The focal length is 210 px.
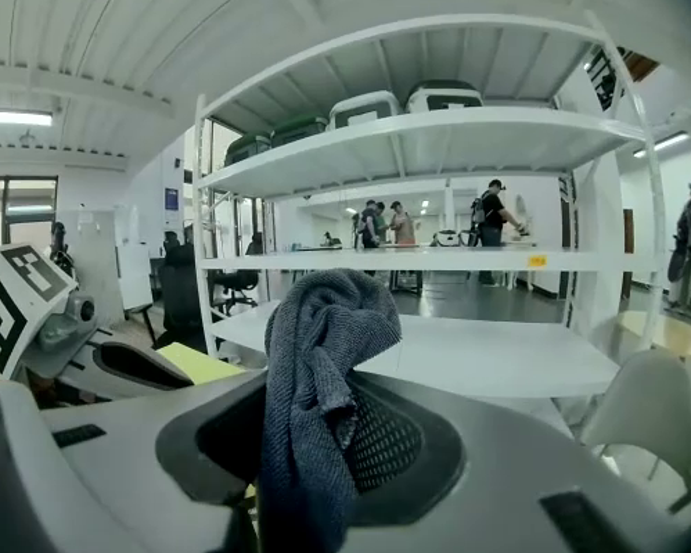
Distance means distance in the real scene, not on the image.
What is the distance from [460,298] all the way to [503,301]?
61.5 cm

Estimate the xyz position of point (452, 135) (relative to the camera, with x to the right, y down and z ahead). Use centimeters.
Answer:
(38.5, -47.7, 61.8)

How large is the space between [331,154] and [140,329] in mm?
3323

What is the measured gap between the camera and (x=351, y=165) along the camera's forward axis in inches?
37.04

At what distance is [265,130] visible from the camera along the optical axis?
3.798 ft

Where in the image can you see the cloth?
(316,359)

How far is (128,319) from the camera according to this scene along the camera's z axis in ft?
7.415

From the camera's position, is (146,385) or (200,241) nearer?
(146,385)

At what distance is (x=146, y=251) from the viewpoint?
2498mm

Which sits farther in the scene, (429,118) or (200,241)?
(200,241)

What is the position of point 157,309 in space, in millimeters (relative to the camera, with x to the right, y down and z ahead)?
(-3114, 601, 2646)

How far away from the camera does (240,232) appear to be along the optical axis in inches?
215.25

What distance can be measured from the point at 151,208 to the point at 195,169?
349.8 cm

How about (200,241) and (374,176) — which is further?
(374,176)

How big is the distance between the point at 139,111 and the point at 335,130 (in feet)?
9.356

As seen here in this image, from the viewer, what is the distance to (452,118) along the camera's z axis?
0.509 m

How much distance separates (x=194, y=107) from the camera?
151.7cm

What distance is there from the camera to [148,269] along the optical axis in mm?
2562
